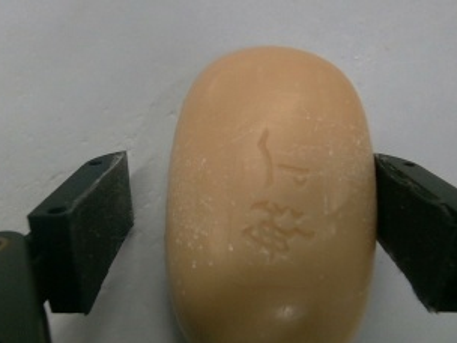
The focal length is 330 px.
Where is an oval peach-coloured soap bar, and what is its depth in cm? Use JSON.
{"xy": [272, 193], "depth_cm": 7.3}
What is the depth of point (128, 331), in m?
0.102
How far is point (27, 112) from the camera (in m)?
0.111
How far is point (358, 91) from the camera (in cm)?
11.7
